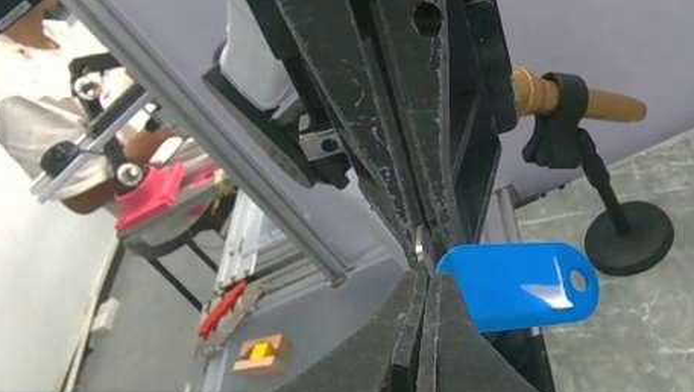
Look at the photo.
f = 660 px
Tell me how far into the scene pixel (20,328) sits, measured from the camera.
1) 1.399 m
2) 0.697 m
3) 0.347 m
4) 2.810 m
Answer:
4
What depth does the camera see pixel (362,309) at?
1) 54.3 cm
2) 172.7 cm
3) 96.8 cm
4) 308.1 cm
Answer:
3
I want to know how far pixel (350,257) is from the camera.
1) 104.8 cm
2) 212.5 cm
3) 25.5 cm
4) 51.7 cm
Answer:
1
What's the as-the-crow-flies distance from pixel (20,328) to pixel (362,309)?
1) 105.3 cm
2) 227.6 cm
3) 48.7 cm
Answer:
2
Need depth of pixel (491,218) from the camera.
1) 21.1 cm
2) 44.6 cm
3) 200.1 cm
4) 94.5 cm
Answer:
4
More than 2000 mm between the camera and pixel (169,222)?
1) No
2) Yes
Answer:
1
